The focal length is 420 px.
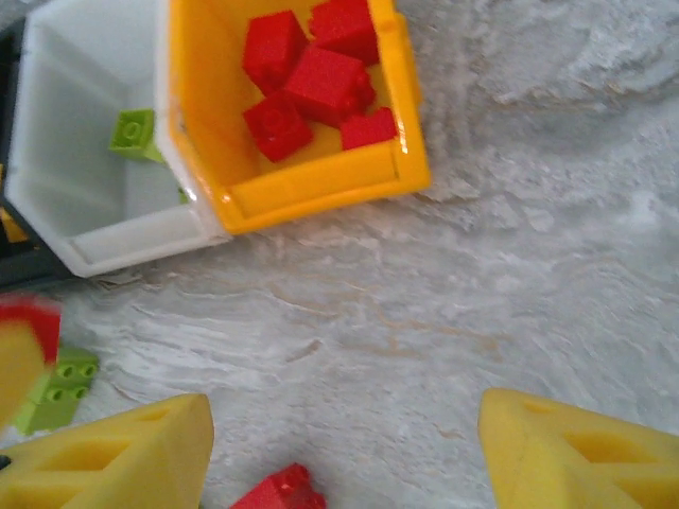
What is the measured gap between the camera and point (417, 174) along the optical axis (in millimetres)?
206

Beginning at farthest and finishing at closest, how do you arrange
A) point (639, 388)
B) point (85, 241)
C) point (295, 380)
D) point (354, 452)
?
point (85, 241), point (295, 380), point (354, 452), point (639, 388)

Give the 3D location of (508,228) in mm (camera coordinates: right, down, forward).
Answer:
(89, -14, 220)

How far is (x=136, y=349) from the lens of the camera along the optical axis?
0.285 meters

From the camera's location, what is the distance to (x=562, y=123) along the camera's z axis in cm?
22.3

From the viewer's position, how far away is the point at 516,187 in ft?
0.733

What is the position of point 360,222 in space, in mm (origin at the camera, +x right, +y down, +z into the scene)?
(12, -20, 250)

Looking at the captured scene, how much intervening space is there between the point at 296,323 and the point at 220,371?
0.059 meters

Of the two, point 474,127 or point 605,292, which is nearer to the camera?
point 605,292

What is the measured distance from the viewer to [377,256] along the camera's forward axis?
0.793 ft

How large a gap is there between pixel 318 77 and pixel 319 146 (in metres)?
0.043

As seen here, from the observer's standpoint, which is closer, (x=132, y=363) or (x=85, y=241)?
(x=85, y=241)

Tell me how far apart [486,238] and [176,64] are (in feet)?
0.623

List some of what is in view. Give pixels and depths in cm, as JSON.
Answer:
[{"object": "loose red brick", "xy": [278, 491], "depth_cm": 19.8}]

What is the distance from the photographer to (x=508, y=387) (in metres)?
0.202

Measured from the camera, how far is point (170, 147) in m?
0.213

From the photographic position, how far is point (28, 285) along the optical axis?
0.290 m

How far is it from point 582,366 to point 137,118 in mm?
328
